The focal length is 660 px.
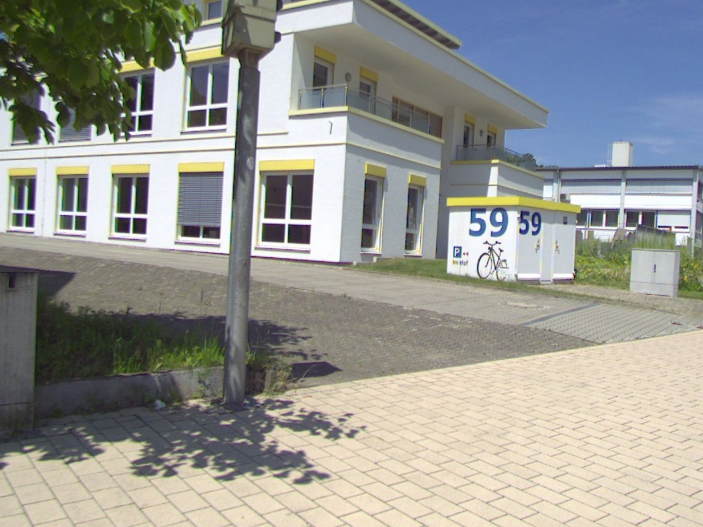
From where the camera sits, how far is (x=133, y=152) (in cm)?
2416

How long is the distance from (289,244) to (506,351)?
12.7 metres

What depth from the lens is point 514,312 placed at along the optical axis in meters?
11.4

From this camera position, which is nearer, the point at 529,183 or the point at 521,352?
the point at 521,352

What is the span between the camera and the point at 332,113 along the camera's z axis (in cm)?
1888

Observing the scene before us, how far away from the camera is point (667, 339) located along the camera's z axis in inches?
372

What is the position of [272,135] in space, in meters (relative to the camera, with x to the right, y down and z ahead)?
(-2.35, -3.75, 20.18)

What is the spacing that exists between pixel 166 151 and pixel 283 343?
16.8 meters

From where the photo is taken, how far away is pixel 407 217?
2144 cm

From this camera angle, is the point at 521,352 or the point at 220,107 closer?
the point at 521,352

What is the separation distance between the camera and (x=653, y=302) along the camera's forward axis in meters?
14.0

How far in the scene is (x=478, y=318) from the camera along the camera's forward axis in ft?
32.5

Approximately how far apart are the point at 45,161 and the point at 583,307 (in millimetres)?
22988

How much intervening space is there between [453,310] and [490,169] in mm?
17417

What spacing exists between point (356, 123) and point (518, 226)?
5745 mm

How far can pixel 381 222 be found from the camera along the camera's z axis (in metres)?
20.4

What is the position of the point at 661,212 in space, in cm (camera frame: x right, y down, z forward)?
(2275, -360, 4757)

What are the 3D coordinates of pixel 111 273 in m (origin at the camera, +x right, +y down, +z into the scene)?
(-4.94, 0.19, 13.92)

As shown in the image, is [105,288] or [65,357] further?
[105,288]

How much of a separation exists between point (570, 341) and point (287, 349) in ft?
12.6

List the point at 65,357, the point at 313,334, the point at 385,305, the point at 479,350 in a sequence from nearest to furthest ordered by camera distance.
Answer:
the point at 65,357
the point at 479,350
the point at 313,334
the point at 385,305

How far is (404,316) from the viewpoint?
33.0 ft

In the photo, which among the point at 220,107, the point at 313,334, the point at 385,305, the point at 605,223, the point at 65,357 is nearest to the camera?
the point at 65,357
